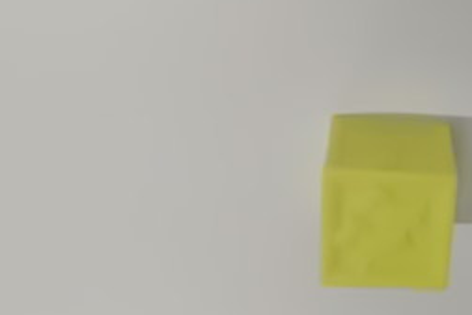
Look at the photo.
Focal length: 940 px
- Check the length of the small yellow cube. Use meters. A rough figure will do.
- Approximately 0.08 meters.
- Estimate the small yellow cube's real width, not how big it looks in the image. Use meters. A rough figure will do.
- Roughly 0.05 meters.
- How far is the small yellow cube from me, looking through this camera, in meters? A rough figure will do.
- Estimated at 0.38 meters.
